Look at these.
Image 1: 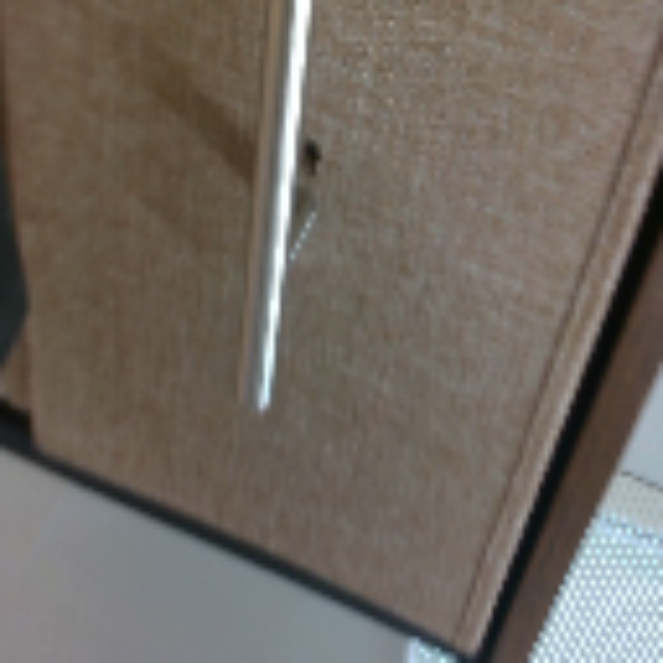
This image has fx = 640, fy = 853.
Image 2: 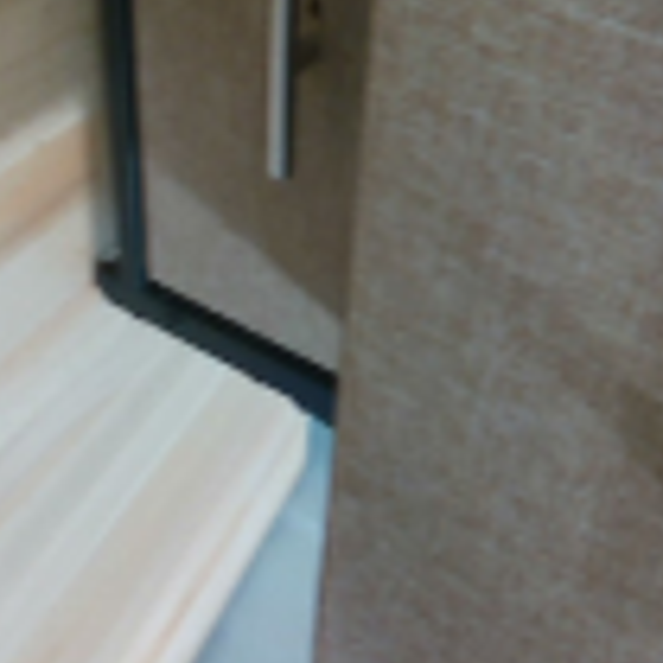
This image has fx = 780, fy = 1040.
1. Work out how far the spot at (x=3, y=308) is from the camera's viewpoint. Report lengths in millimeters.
I'd say 415mm.
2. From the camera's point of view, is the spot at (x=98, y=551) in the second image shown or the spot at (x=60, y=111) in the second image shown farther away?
The spot at (x=98, y=551) in the second image shown is the farther one.
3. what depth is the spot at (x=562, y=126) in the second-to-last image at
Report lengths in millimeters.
Roughly 184mm from the viewpoint.
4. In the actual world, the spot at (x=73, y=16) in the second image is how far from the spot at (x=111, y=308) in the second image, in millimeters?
They're about 140mm apart.
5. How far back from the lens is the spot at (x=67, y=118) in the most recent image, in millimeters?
About 431mm from the camera.
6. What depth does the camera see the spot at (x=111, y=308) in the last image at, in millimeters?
Approximately 499mm.
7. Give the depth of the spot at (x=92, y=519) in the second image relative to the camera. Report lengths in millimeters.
Roughly 526mm.
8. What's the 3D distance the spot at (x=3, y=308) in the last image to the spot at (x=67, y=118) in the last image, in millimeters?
Somewhere around 85mm.
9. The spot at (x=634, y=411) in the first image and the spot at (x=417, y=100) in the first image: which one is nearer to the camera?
Looks like the spot at (x=417, y=100) in the first image.
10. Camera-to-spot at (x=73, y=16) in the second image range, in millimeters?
Somewhere near 419mm.
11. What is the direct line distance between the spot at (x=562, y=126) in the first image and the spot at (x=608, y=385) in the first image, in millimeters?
I get 73mm.
